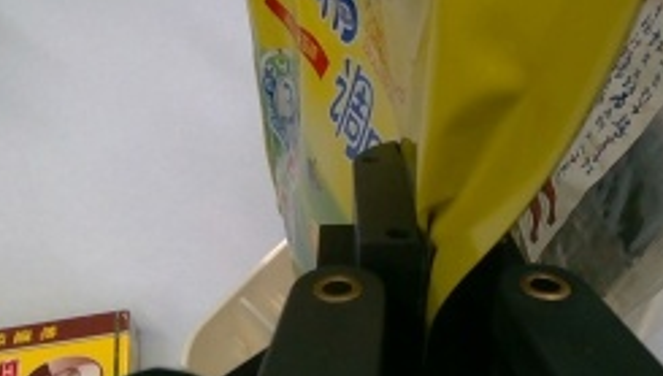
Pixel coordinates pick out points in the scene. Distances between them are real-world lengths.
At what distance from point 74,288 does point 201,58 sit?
0.594 ft

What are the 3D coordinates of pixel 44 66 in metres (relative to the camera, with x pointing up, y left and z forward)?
(0.083, 0.194, 0.402)

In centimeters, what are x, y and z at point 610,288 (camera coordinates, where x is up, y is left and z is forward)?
(-3.3, -9.2, 19.2)

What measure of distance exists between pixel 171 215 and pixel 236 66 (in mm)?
127

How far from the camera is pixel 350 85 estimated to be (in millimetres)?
122

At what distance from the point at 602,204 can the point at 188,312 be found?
0.211 m

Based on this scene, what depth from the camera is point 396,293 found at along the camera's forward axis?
80 millimetres

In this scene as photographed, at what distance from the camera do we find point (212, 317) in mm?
257

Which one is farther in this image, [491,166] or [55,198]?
[55,198]

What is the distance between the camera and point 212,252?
33.1 cm

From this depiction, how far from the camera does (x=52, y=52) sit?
0.409 metres

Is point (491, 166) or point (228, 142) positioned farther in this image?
point (228, 142)

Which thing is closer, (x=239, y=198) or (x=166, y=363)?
(x=166, y=363)

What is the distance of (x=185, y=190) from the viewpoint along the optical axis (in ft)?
1.158

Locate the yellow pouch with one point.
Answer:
(488,14)

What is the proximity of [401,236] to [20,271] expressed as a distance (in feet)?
0.971

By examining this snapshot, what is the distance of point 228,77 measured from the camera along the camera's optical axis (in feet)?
1.336

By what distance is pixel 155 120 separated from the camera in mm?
381
